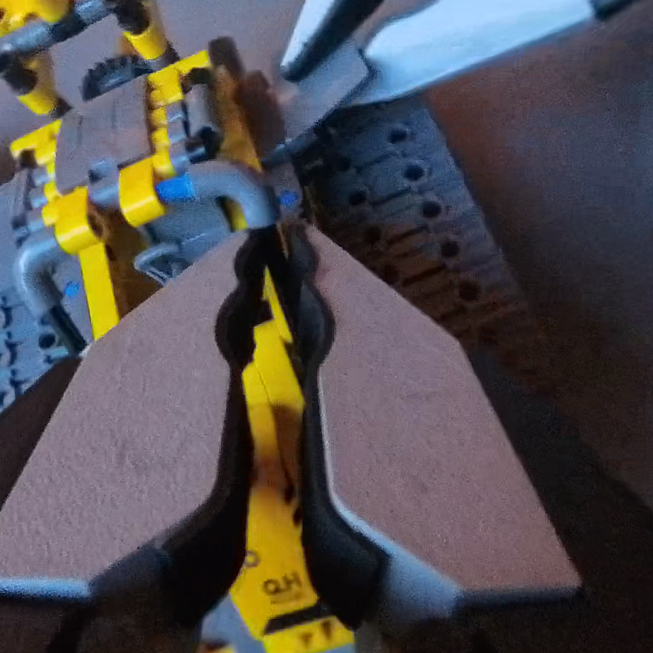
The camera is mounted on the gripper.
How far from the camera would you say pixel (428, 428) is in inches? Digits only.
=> 3.3
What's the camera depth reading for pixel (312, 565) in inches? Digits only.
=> 3.1
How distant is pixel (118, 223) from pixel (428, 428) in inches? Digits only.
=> 3.5
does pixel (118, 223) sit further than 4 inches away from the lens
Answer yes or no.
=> Yes
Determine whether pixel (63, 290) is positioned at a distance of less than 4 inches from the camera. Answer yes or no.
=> No
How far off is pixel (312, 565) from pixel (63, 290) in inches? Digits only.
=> 4.0
